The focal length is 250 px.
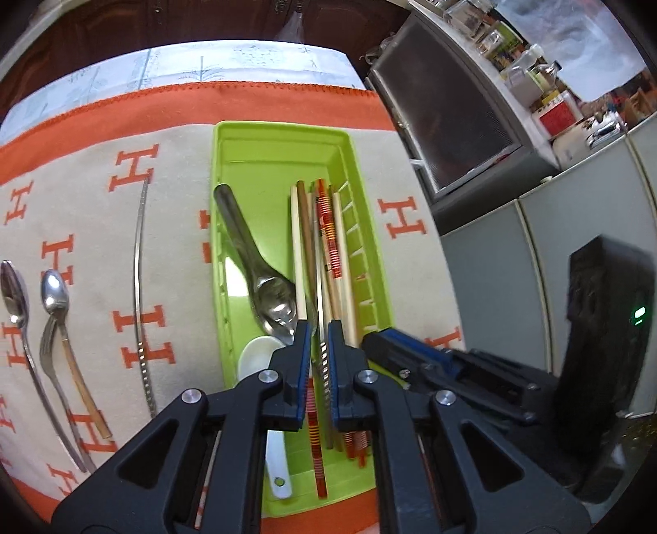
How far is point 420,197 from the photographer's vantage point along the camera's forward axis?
263mm

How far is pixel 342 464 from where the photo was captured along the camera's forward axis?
0.528 feet

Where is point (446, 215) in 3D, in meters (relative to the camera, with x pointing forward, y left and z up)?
(0.630, -0.342, 0.119)

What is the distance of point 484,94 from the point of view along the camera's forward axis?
1.305 feet

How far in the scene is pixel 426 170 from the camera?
1.999ft

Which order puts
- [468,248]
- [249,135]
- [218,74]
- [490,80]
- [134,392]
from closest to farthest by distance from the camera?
[134,392] → [249,135] → [218,74] → [490,80] → [468,248]

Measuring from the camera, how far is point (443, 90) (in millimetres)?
502

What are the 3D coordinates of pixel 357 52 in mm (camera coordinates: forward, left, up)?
(669, -125, 725)

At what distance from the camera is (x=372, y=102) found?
0.288 meters

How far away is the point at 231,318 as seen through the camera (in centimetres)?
17.0

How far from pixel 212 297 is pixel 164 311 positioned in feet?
0.128

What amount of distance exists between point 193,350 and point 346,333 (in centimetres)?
11.6

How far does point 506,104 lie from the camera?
345 millimetres

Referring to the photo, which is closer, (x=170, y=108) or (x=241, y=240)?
(x=241, y=240)

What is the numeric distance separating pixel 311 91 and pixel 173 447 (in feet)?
1.107

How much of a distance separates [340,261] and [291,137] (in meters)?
0.111

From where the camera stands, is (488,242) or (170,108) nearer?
(170,108)

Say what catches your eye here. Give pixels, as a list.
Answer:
- thin metal chopstick (325, 362)
